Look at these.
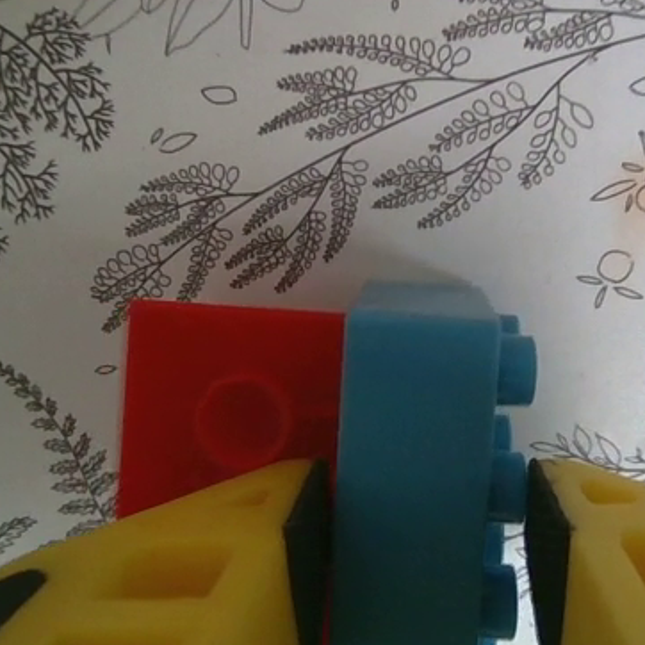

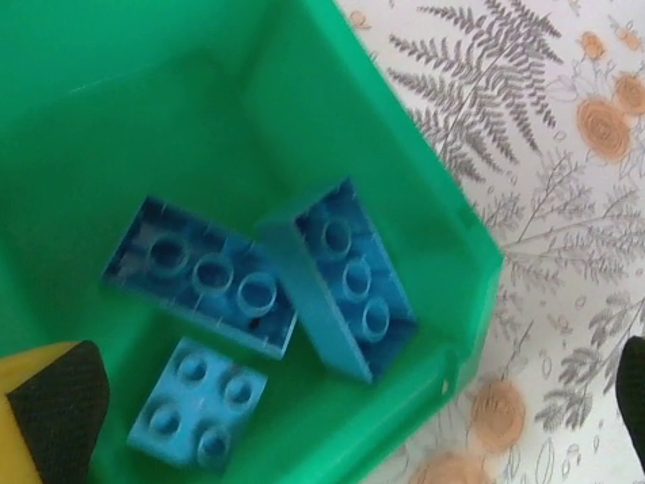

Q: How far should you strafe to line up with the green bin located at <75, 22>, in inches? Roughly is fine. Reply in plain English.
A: 3 inches left to line up with the green bin located at <75, 22>.
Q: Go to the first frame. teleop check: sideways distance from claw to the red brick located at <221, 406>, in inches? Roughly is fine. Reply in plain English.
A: Around 1 inch left.
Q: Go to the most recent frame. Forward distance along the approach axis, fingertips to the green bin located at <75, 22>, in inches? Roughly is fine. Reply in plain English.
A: Approx. 4 inches.
